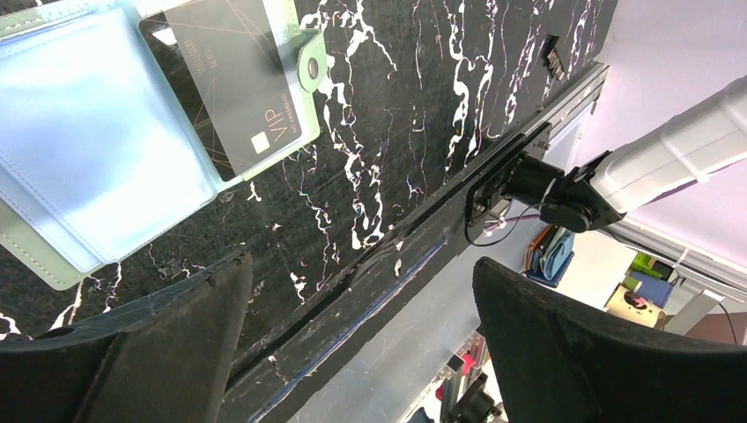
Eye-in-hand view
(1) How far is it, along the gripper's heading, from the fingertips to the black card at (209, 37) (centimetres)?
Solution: roughly 8.1 centimeters
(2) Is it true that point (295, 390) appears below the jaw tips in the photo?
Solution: yes
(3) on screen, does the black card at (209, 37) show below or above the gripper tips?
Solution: above
